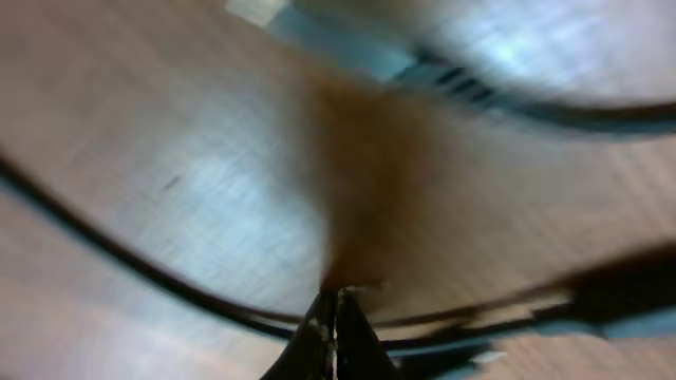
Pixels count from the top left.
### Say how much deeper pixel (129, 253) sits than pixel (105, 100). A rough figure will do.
by 2 cm

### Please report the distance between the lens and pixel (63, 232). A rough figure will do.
Its depth is about 9 cm.

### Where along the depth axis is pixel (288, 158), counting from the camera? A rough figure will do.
Somewhere near 7 cm.

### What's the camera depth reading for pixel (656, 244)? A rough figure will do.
Roughly 8 cm.

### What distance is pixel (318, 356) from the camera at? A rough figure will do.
Depth: 6 cm.

